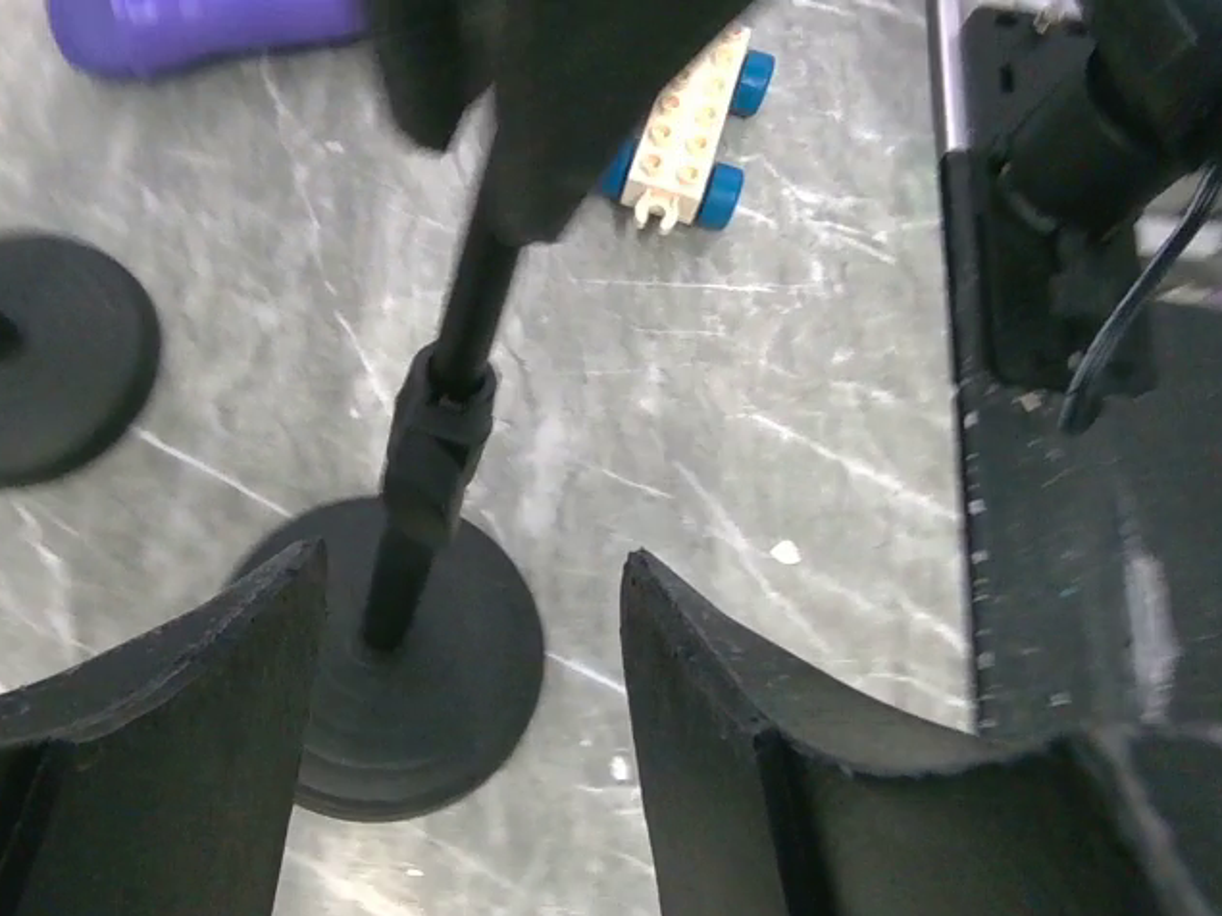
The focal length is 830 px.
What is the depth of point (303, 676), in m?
0.133
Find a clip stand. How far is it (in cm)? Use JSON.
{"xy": [20, 341], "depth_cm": 32.3}
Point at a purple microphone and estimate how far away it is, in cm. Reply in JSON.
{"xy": [122, 37], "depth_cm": 35.0}
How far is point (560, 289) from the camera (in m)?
0.360
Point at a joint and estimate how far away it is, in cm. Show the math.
Position in the image: (439, 424)
Opposite edges: (390, 433), (476, 463)
Size in the image = sqrt((476 - 390)^2 + (463 - 433)^2) = 91 px
True size: about 2.0 cm
Distance from the camera = focal length * true size / size in the image = 830 * 2.0 / 91 = 18.2 cm
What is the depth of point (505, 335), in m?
0.353
